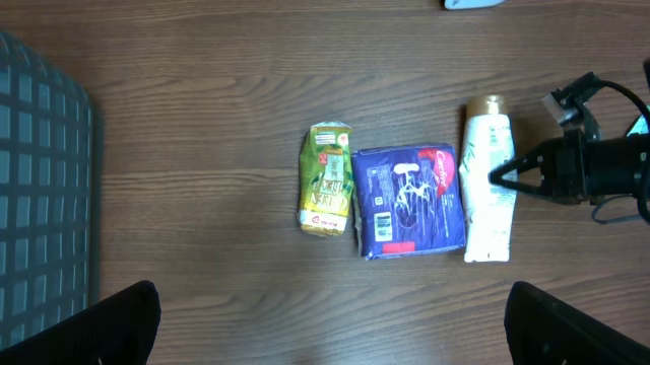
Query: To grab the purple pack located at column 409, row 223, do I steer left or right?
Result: Right
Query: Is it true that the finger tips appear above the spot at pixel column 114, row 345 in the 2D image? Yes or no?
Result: Yes
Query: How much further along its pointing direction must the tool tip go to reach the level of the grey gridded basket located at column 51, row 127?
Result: Roughly 24.8 cm
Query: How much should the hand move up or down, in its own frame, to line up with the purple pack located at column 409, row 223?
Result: 13.5 cm down
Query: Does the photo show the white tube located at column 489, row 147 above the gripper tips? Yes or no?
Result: Yes
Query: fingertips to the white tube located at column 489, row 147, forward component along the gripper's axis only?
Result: Roughly 31.6 cm
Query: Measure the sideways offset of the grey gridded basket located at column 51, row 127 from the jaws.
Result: 27.6 cm left
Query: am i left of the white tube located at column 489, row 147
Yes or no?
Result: Yes
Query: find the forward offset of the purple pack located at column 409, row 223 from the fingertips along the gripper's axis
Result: Roughly 24.8 cm
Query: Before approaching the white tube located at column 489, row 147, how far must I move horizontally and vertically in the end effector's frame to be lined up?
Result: 20.3 cm right, 6.7 cm down
